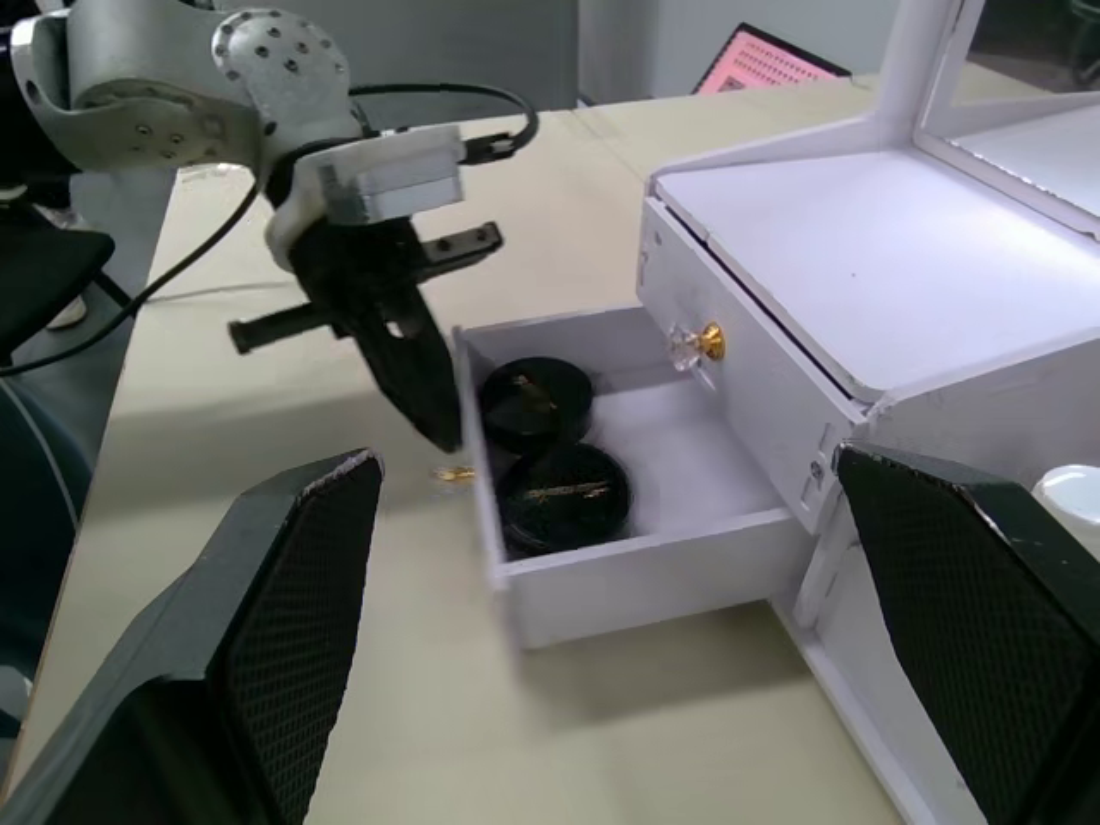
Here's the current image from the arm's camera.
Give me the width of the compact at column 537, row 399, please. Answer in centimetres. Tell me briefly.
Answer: The compact at column 537, row 399 is roughly 4.9 centimetres across.
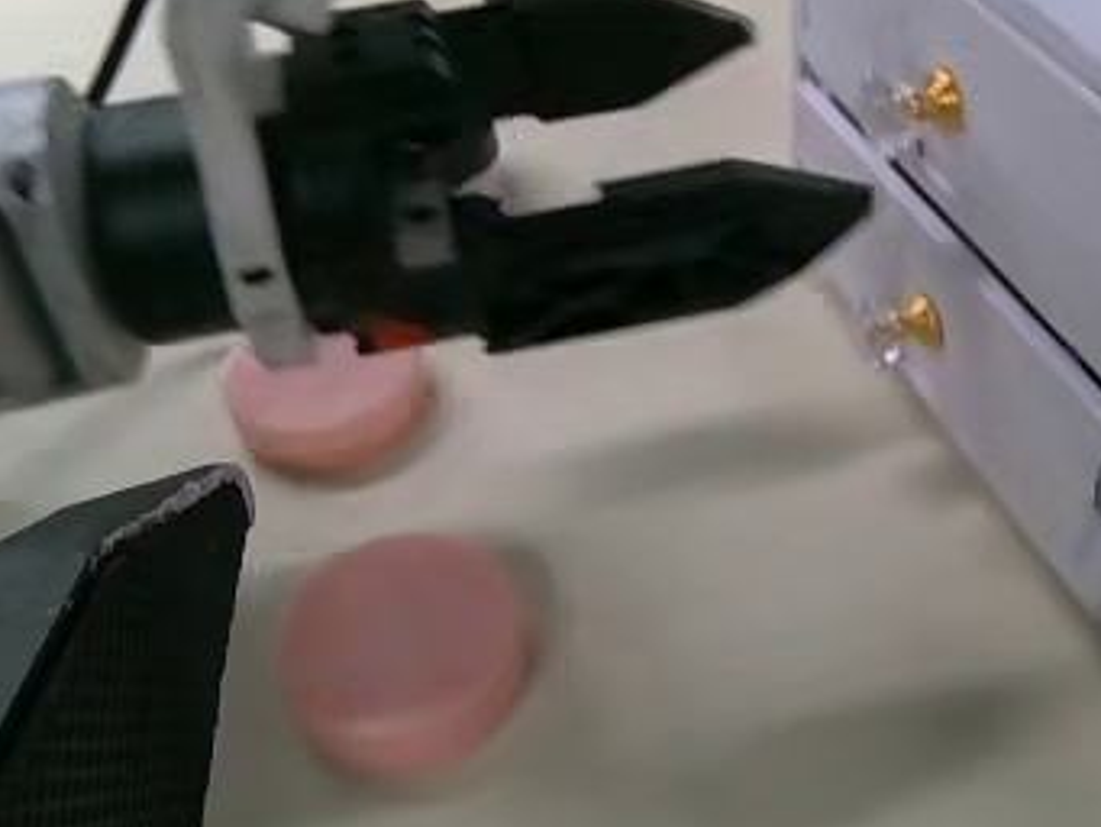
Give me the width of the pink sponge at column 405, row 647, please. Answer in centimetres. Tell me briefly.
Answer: The pink sponge at column 405, row 647 is roughly 5.3 centimetres across.
